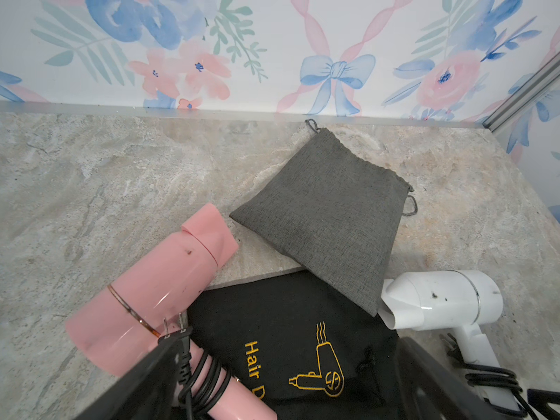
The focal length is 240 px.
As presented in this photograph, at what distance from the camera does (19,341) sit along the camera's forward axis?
0.230 m

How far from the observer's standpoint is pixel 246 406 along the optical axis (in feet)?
0.683

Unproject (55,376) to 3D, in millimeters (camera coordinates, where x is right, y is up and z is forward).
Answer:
(-208, -145, 223)

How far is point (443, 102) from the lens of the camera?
0.545m

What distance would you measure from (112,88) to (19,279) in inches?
10.87

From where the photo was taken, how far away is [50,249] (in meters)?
0.271

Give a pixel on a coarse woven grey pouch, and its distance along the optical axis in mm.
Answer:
(324, 214), 333 mm

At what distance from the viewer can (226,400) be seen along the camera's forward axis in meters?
0.207

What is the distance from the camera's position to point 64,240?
27.8 cm

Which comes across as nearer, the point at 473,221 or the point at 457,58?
the point at 473,221

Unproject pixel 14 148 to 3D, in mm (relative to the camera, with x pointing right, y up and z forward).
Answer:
(-345, 75, 320)

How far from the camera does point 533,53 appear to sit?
18.83 inches

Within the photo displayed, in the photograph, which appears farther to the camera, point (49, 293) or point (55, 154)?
point (55, 154)

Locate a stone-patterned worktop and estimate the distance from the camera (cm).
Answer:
[66, 181], 31.1 cm

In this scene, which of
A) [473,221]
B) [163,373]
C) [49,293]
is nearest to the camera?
[163,373]

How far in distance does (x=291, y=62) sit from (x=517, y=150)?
633mm

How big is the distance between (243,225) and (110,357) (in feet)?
0.558

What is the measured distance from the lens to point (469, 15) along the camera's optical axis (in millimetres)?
394

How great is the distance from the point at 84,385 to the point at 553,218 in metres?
0.824
